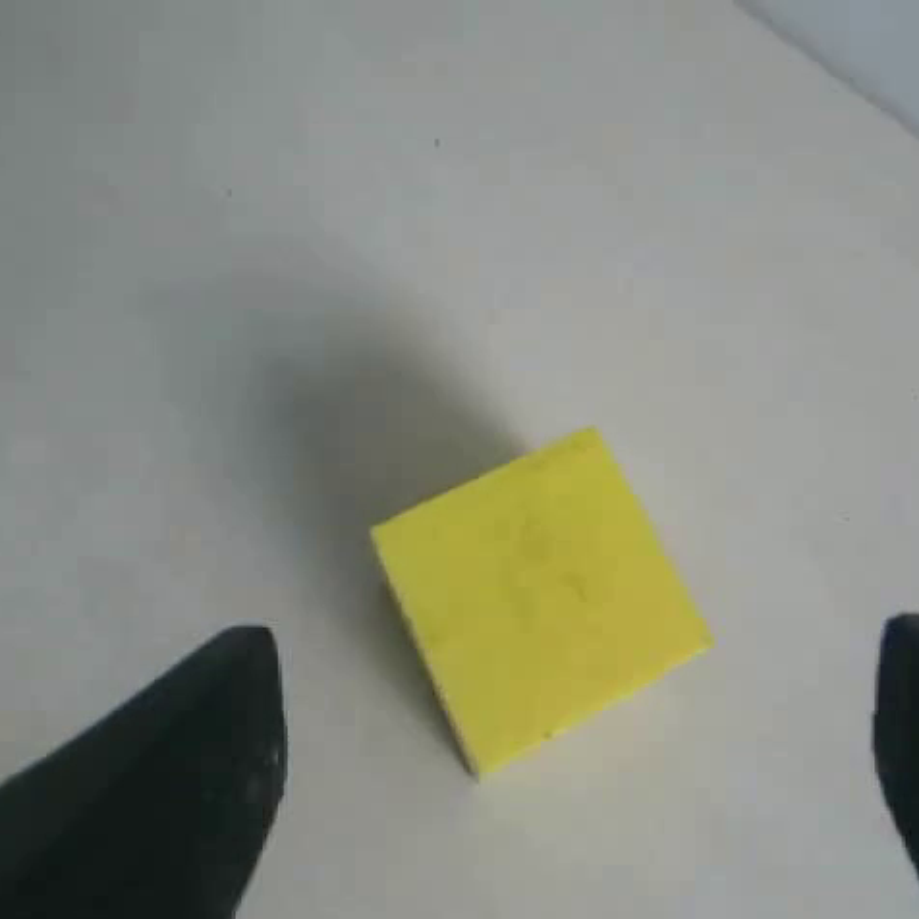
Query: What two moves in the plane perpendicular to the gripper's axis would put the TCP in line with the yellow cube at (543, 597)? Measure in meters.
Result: left 0.006 meters and down 0.034 meters
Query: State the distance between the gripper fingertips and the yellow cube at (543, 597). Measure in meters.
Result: 0.089 meters
